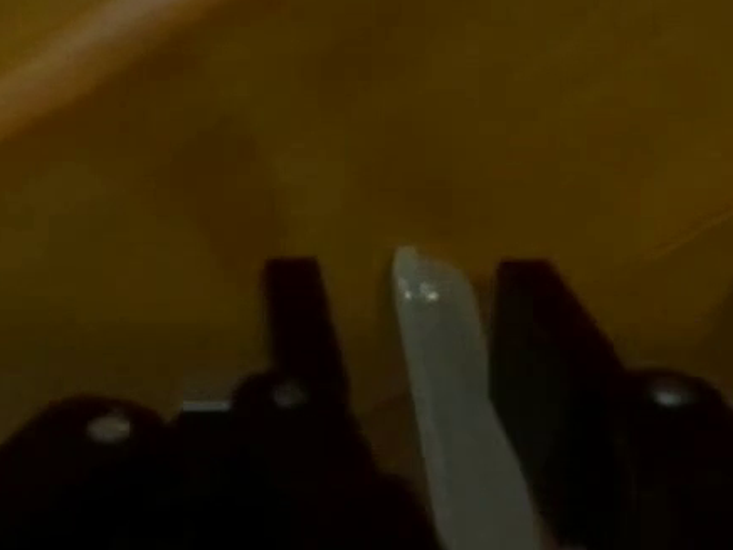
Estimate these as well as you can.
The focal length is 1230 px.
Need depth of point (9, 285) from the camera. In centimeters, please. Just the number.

16.6

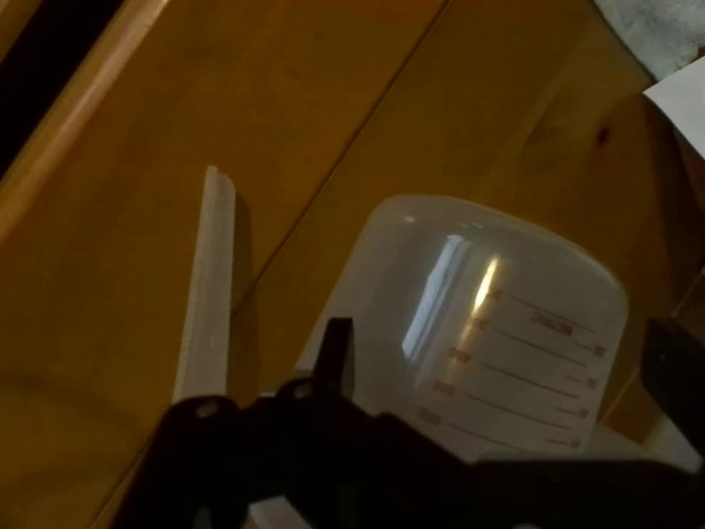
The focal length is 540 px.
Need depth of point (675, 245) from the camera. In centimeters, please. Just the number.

36.0

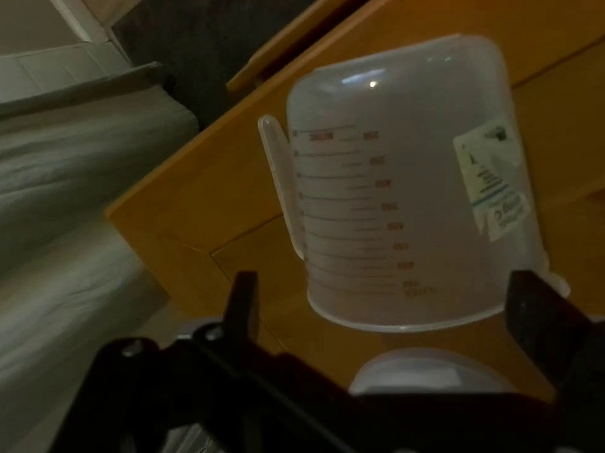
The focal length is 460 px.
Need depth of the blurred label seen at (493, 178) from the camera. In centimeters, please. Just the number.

20.3

